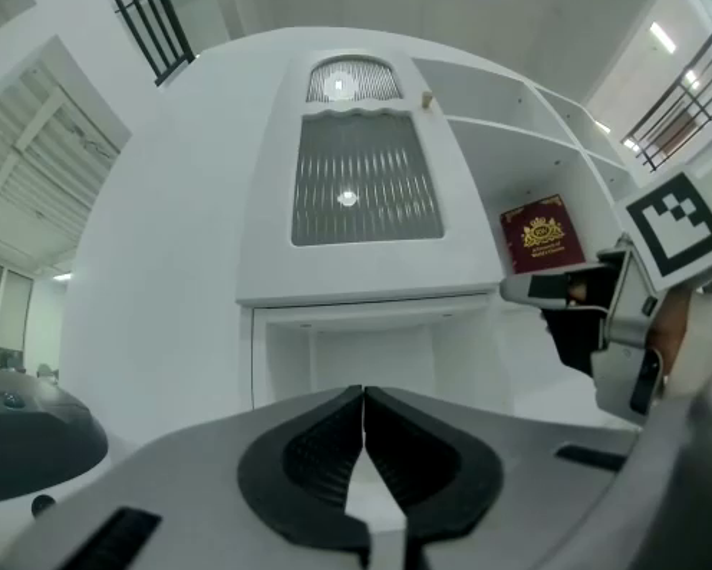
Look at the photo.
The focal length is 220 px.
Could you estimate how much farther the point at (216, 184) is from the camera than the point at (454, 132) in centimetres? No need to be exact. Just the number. 26
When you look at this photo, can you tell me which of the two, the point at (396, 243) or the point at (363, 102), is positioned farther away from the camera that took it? point at (363, 102)
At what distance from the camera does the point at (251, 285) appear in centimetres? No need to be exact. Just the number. 22
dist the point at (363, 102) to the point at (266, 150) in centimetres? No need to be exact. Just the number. 18
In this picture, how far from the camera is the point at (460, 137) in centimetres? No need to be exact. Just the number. 35
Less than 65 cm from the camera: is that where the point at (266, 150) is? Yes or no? yes
